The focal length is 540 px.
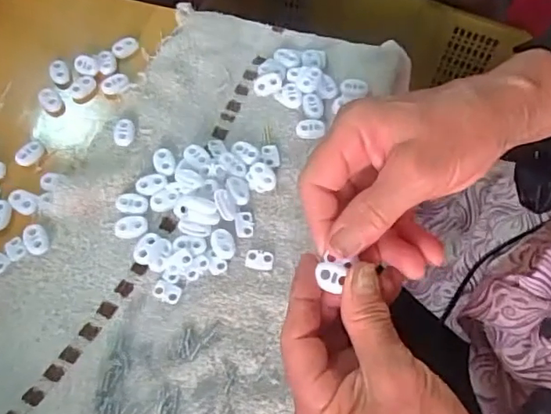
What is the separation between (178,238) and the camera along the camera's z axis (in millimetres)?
361

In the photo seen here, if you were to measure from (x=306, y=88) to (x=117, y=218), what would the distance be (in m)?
0.17

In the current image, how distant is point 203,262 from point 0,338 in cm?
13.6

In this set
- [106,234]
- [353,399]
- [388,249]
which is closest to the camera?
[353,399]

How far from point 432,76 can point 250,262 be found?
2.180 ft

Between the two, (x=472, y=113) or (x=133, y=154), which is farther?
(x=133, y=154)

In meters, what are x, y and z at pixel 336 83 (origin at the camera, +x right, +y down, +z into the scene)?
(0.048, -0.097, 0.422)

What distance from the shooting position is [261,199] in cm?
38.0

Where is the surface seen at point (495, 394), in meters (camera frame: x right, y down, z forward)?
(0.141, 0.120, 0.347)

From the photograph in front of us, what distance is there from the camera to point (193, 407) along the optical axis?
0.32 m

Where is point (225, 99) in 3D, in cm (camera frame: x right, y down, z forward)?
(-3.9, -8.4, 42.0)

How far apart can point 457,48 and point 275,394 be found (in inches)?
28.06

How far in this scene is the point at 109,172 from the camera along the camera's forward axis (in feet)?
1.26

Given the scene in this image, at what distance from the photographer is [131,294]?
0.35 m

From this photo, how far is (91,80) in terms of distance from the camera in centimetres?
42.6

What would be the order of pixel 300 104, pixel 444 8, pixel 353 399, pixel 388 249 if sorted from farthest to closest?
pixel 444 8 → pixel 300 104 → pixel 388 249 → pixel 353 399

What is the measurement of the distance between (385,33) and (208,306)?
65.1cm

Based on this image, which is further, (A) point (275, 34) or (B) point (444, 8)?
(B) point (444, 8)

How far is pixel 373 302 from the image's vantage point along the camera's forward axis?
0.915 feet

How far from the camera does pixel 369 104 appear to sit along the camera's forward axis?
28.2cm

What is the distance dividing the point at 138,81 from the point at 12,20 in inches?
5.38

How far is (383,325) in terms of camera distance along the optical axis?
271 mm

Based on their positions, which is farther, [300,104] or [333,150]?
[300,104]
